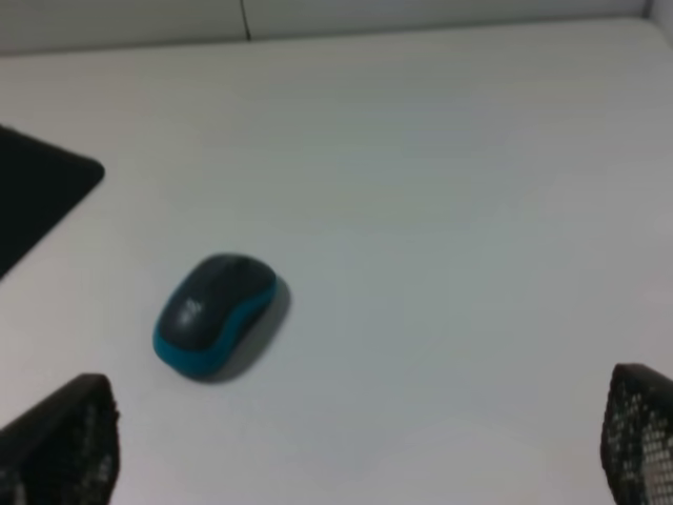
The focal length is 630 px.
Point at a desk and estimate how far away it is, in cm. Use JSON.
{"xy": [473, 158], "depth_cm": 55.6}
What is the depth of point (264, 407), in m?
0.400
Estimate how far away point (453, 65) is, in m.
0.661
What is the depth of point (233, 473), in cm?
37.3
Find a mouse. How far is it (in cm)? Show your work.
Location: (216, 314)
Opposite edges: (170, 365), (253, 257)
Span in pixels = √((253 - 170)² + (365 - 257)²) = 136 px
Real span ≈ 9.2 cm
Depth = focal length · real span / span in pixels = 630 · 9.2 / 136 = 42.6 cm
